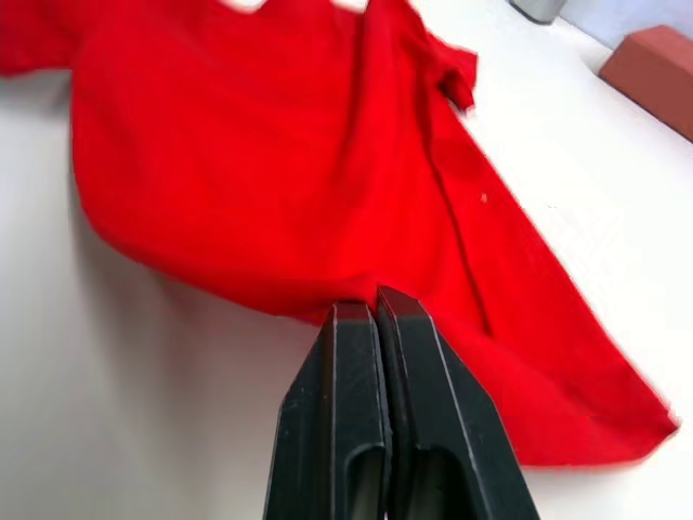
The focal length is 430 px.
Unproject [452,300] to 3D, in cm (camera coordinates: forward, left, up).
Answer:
(21.4, -5.4, -2.3)

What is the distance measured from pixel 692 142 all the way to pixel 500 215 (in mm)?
401

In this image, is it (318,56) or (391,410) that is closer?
(391,410)

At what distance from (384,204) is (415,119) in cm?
11.5

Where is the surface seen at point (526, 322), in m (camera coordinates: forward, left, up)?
(0.221, -0.095, -0.035)

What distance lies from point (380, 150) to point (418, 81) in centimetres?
12.2

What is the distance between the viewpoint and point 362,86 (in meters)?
0.303

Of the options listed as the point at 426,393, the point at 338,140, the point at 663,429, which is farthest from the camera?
the point at 338,140

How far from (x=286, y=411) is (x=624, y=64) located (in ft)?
2.085

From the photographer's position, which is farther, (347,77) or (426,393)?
(347,77)

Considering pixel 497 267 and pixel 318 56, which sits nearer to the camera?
pixel 497 267

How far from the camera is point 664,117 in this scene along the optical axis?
20.10 inches

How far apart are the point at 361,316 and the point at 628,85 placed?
611 millimetres

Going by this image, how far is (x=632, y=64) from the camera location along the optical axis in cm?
51.5

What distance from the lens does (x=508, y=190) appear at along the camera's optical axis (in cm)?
29.7

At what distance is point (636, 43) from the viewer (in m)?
0.509

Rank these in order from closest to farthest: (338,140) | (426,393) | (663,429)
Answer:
(426,393), (663,429), (338,140)

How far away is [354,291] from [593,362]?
179mm

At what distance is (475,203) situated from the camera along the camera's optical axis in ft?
0.893

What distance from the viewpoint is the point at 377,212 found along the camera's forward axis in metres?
0.228

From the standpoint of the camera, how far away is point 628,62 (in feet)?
1.699

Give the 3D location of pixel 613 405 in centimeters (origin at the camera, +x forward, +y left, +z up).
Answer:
(20.1, -12.9, -7.2)

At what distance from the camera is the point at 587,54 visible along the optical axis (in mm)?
568
